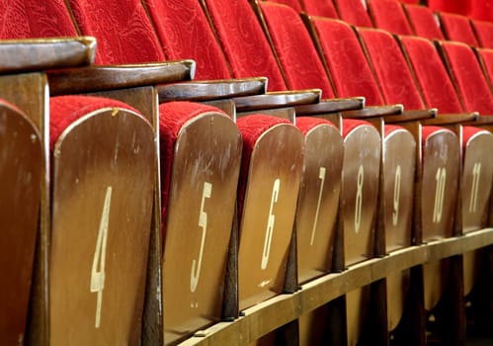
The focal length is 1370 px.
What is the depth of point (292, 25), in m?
4.560
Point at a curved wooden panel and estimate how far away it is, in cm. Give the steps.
Position in the image: (266, 211)
Endpoints: (254, 303), (282, 124)
Size in the image = √((282 − 254)² + (303 − 124)²) = 181 px
Actual size ≈ 43.1 cm
Distance from the camera = focal length × actual size / size in the image = 1370 × 43.1 / 181 = 326.2 cm
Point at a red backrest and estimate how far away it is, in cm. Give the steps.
Position in the image: (346, 60)
Endpoints: (319, 17), (371, 105)
Size in the image = √((371 − 319)² + (105 − 17)²) = 102 px
Actual size ≈ 36.3 cm
Distance from the camera = focal length × actual size / size in the image = 1370 × 36.3 / 102 = 487.6 cm
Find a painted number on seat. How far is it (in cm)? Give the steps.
Position in the image: (101, 256)
Endpoints: (95, 326), (109, 186)
Size in the image = √((109 − 95)² + (326 − 186)²) = 141 px
Actual size ≈ 24.8 cm
Distance from the camera = focal length × actual size / size in the image = 1370 × 24.8 / 141 = 241.0 cm
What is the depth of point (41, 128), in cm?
221.2
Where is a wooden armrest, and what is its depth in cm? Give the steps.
Position in the image: (119, 76)
Endpoints: (49, 83), (194, 69)
Size in the image = √((194 − 49)² + (83 − 69)²) = 146 px
Actual size ≈ 26.9 cm
Distance from the camera = focal length × actual size / size in the image = 1370 × 26.9 / 146 = 252.4 cm
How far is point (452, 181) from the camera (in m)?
4.675
